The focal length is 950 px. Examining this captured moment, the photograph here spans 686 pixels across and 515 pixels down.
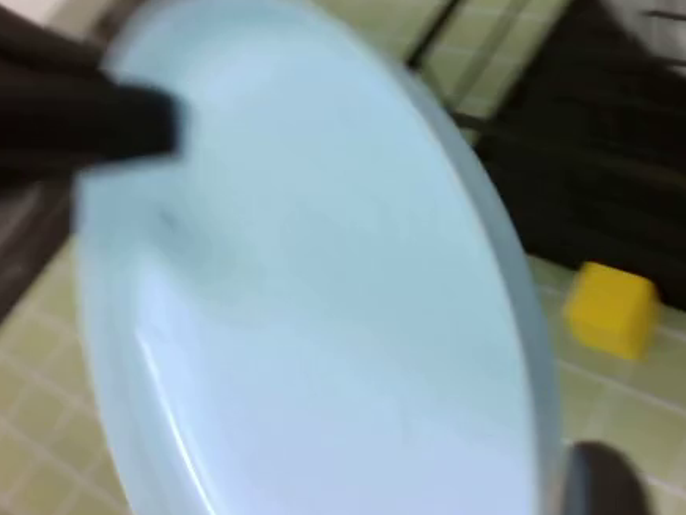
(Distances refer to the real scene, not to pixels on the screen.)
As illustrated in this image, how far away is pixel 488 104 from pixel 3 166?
468mm

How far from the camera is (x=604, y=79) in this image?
24.47 inches

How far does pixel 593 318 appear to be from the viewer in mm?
514

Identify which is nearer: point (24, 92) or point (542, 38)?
point (24, 92)

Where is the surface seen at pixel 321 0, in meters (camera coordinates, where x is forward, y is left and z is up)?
(0.829, 0.018, 0.223)

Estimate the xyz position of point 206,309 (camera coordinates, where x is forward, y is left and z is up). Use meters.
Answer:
(0.292, 0.041, -0.016)

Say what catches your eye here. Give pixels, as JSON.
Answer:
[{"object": "plate", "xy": [291, 296]}]

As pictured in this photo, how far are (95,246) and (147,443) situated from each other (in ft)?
0.21

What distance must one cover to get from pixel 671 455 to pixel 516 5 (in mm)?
378

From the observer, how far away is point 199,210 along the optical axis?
28.0cm

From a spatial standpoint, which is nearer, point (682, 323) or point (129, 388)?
point (129, 388)

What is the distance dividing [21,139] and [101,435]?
432mm

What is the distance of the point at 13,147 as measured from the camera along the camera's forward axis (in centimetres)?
26.7

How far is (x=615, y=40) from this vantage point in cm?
63.5

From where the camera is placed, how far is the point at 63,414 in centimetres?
68.5

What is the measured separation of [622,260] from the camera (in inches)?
21.31

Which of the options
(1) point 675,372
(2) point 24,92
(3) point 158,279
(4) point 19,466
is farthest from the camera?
(4) point 19,466

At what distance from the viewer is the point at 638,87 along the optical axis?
606 millimetres
